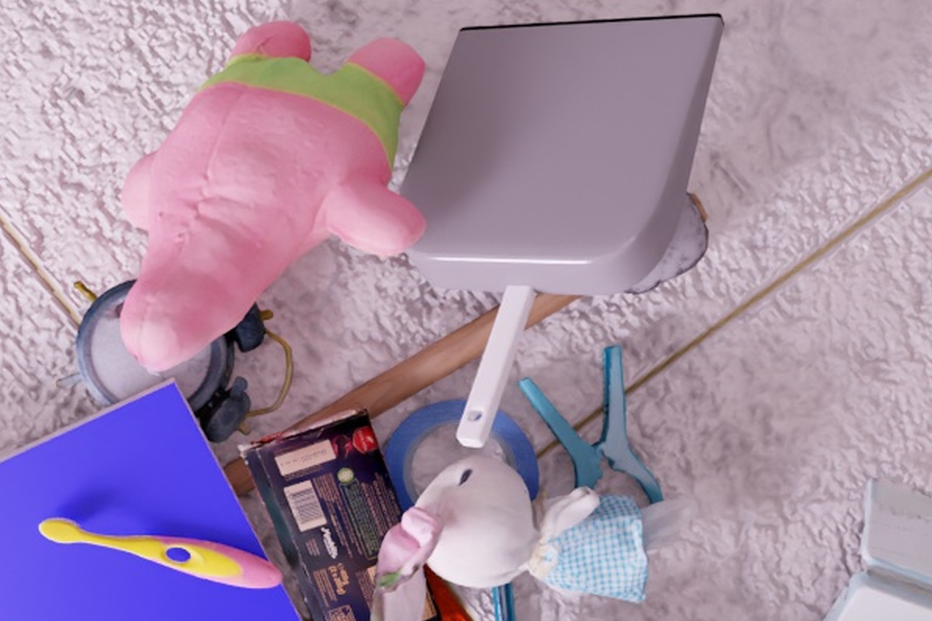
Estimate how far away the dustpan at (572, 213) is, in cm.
77.5
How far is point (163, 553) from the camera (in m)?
0.792
